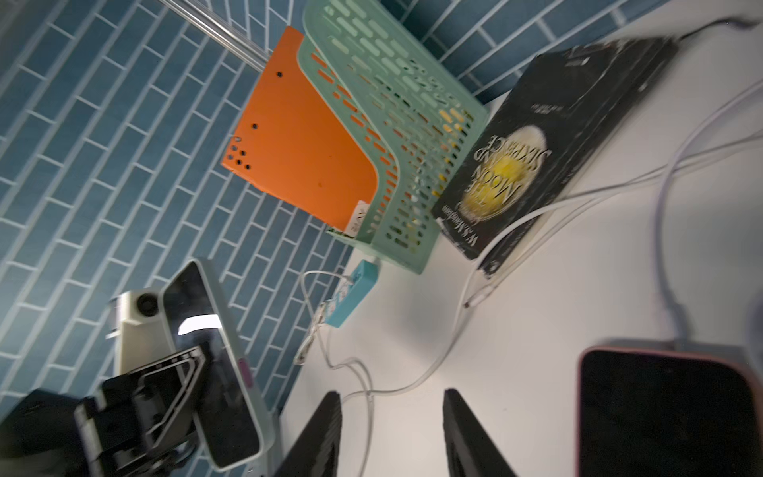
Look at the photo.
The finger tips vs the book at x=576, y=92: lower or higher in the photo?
Lower.
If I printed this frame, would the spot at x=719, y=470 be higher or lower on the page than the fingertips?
Lower.
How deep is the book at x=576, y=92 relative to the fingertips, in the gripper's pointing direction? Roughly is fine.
0.22 metres.
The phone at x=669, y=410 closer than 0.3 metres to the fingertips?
Yes.
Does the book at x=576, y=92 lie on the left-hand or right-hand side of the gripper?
Right.
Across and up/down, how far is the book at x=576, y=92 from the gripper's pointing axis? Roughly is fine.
0.17 metres right / 0.10 metres up.
